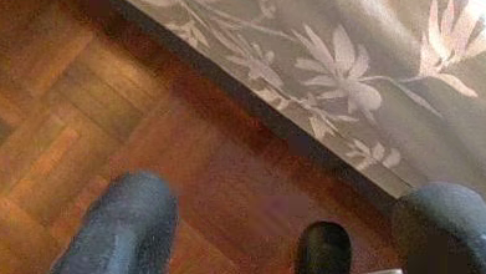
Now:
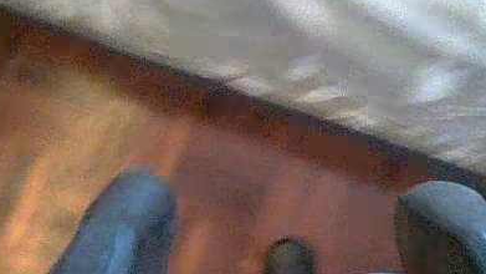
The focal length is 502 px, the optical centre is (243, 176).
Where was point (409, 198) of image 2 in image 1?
on the gripper
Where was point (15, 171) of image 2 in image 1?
out of view
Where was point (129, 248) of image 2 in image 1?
on the gripper
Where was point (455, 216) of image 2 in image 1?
on the gripper
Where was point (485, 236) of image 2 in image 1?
on the gripper
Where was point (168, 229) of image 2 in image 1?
on the gripper
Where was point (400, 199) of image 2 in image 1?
on the gripper
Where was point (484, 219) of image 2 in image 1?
on the gripper
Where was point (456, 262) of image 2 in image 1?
on the gripper
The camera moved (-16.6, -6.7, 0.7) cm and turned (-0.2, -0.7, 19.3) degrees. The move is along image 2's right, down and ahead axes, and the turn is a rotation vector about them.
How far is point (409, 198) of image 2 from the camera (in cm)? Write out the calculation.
In image 1: it moves with the camera, so can't triangulate
Estimated depth ≈ 10.1 cm
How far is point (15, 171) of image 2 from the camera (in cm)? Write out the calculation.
In image 1: out of view, so can't triangulate
Estimated depth ≈ 69.4 cm
